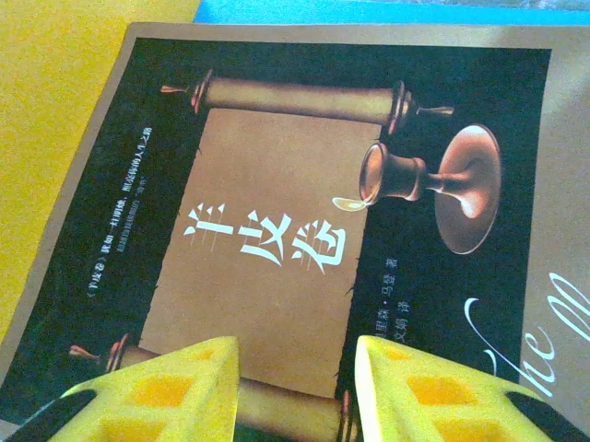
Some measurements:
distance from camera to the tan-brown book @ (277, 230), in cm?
10.7 centimeters.
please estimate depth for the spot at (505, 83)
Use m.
0.104 meters or so.
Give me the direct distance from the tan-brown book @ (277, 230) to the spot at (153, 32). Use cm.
It's about 9.4 centimeters.
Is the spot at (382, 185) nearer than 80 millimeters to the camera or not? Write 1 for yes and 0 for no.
0
